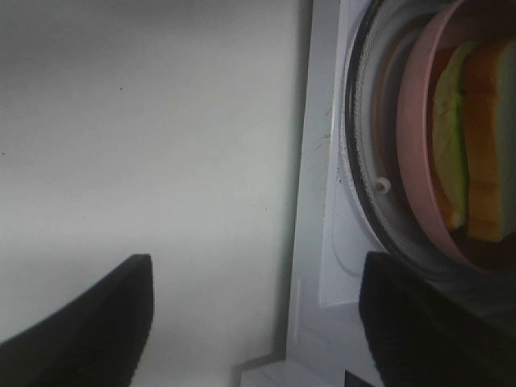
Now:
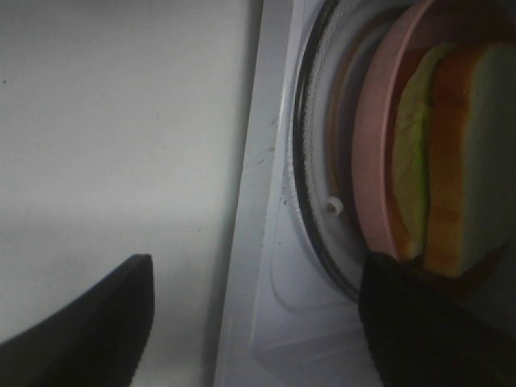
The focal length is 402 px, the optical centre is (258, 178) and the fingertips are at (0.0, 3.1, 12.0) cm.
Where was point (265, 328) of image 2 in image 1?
[331, 288]
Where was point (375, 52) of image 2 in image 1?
[410, 52]
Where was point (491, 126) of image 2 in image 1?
out of view
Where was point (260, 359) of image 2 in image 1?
[329, 313]
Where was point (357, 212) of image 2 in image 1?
[404, 189]
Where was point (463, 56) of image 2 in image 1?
[488, 50]
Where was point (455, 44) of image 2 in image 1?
[479, 42]
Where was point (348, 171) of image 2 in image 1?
[394, 154]
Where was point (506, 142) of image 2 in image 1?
out of view
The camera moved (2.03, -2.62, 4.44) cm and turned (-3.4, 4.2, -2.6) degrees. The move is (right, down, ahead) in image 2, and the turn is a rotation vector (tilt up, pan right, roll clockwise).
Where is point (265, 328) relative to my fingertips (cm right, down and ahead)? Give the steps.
Same point in image 1: (331, 288)
Lens distortion: small
With the camera's turn undone = (331, 288) rotated by (3.4, -4.2, 2.6) degrees = (296, 264)
Parallax in y = 264 − 328 = -64 px
Pixels from centre = 264 − 178 = 86 px
Depth = (focal length × move down − pixels from centre × move ahead) / parallax = (402 × (-2.62) − 86 × 4.44) / (-64) = (-1053.24 − 381.84) / (-64) = -1435.08 / (-64) = 22.4 cm
Right of the camera = (x − centre x) × depth / focal length = (265 − 258) × 22.4 / 402 = 0.4 cm
Down from the camera = (y − centre y) × depth / focal length = (328 − 178) × 22.4 / 402 = 8.4 cm
Offset = (right, down, depth) − fingertips = (0.4, 8.4, 22.4) − (0.0, 3.1, 12.0) = (0.4, 5.3, 10.4) cm
Would closing now pinch that exact spot? no
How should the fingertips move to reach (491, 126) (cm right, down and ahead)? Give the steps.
Same point in image 1: out of view, so can't triangulate
Depth ≈ 24.9 cm
Right of the camera = (x − centre x) × depth / focal length = (491 − 258) × 24.9 / 402 = 14.4 cm
Down from the camera = (y − centre y) × depth / focal length = (126 − 178) × 24.9 / 402 = -3.2 cm
Offset = (right, down, depth) − fingertips = (14.4, -3.2, 24.9) − (0.0, 3.1, 12.0) = (14.4, -6.3, 12.9) cm
Would closing now pinch that exact spot? no
